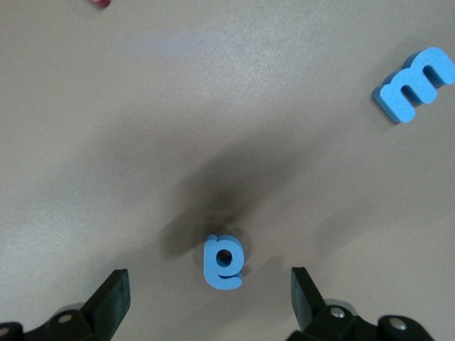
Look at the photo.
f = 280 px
Question: In the gripper's own coordinates, how far up or down is the small blue letter at 224,263 from its approach axis?
Answer: 9 millimeters up

Question: Give the lateral move that would center the gripper on the small blue letter at 224,263.
Answer: 8 millimeters right

